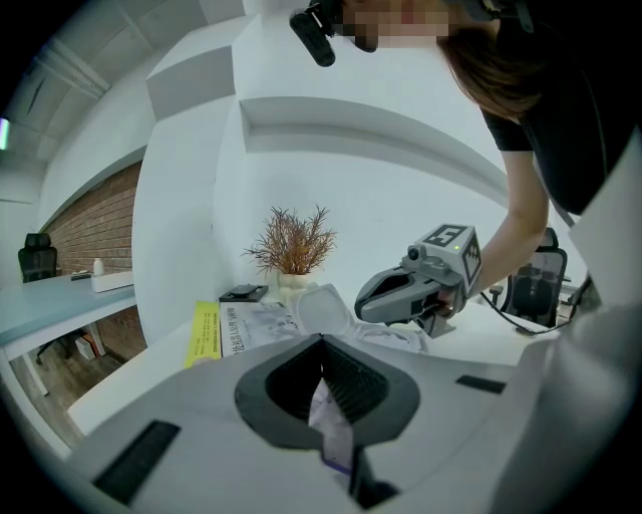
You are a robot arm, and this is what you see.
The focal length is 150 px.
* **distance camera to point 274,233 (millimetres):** 397
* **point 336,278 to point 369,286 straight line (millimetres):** 422
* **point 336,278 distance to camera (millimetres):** 617
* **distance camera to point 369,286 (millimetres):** 198
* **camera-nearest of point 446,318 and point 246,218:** point 446,318
